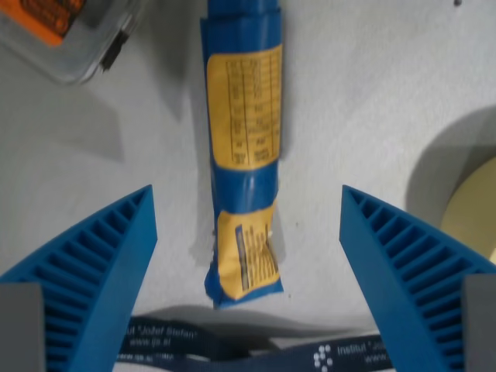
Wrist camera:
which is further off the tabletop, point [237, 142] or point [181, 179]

point [237, 142]

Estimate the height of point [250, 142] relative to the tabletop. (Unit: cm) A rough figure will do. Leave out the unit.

4

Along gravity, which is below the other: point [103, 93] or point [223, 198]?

point [103, 93]

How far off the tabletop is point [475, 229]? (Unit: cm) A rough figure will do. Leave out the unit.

3

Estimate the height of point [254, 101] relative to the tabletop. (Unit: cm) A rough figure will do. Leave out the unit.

4

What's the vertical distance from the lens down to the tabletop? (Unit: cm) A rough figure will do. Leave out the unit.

23

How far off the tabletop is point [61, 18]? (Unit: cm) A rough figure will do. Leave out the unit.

3

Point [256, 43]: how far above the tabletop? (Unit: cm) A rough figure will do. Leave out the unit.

4

